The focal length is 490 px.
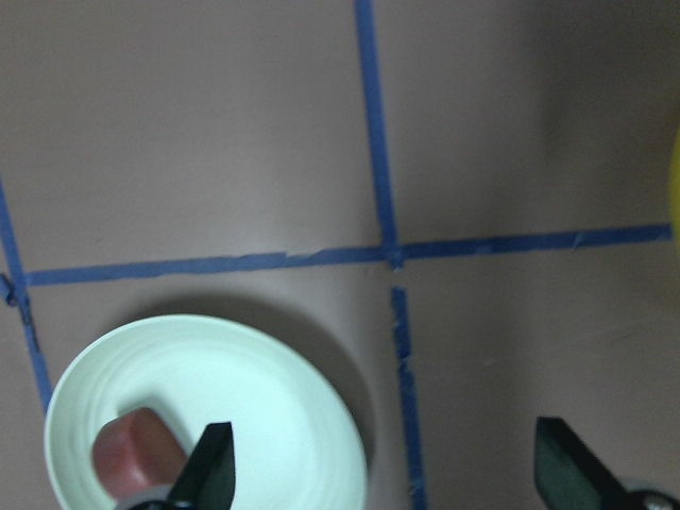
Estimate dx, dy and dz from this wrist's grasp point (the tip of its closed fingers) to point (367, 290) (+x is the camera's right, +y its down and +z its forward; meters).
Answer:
(0.002, -0.037, 0.135)

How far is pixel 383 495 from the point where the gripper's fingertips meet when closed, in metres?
0.189

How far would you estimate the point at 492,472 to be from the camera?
12.25 inches

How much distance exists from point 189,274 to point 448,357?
0.545ft

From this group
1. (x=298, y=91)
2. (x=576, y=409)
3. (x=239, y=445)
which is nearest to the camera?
(x=298, y=91)

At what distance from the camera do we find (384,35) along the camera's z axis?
0.267 meters

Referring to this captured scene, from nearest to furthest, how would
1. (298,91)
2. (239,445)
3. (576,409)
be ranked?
(298,91) → (576,409) → (239,445)

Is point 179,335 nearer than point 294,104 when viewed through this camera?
No

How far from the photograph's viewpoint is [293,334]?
305mm

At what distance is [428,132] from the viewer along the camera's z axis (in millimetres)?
274

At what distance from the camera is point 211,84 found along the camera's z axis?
280 millimetres

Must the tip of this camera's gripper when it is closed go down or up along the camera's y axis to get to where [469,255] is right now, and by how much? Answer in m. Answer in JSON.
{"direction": "up", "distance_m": 0.058}

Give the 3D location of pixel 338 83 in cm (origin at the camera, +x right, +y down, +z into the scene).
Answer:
(-0.2, -9.6, 27.4)

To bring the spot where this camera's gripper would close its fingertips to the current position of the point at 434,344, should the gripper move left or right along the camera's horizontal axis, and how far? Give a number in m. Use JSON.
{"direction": "right", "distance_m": 0.043}

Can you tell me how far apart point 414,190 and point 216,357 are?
0.522ft

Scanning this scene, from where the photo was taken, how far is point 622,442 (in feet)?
0.983

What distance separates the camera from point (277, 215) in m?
0.291

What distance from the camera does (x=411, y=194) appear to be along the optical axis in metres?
0.282

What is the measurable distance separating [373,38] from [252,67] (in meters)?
0.069

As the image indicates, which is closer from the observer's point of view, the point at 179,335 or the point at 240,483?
the point at 179,335

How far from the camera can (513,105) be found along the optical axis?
0.878ft

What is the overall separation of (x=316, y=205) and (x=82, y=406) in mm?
197

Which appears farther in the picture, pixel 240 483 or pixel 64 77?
pixel 240 483

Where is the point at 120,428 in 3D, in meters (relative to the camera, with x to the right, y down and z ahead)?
(-0.133, 0.103, 0.294)

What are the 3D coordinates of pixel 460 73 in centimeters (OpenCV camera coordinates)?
(6.4, -9.9, 26.7)

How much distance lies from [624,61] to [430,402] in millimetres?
220

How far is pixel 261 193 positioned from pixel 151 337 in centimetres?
11.2
